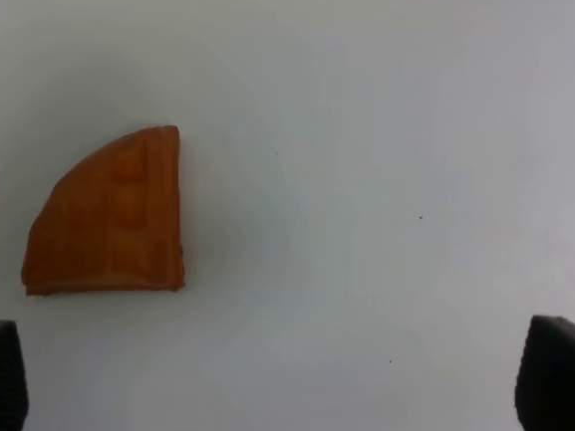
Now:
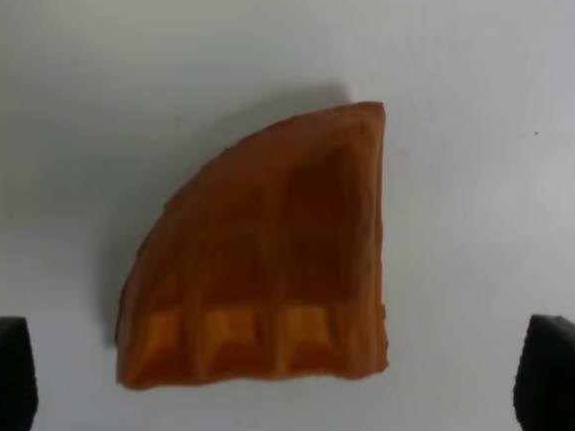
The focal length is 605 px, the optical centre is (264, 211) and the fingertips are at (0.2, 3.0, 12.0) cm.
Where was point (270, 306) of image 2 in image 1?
[104, 233]
